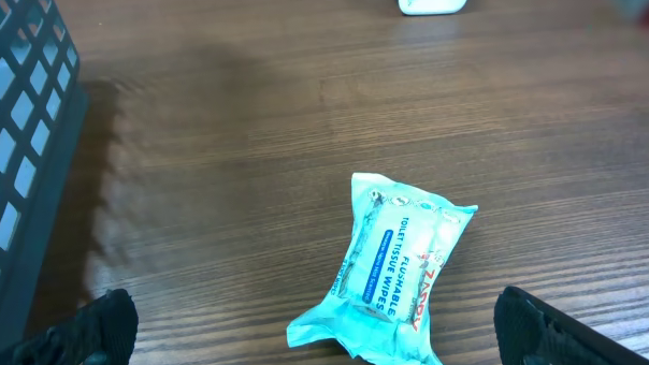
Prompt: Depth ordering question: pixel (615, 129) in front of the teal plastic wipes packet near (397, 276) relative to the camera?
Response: Nope

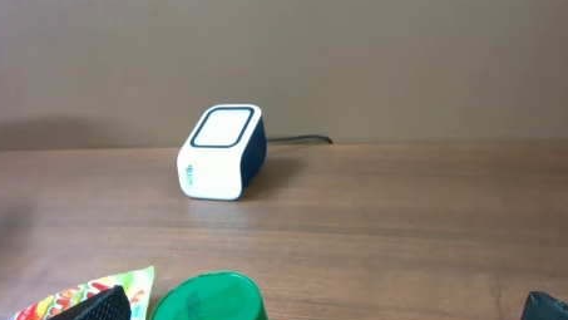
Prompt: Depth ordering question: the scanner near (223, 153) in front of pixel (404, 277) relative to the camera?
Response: Nope

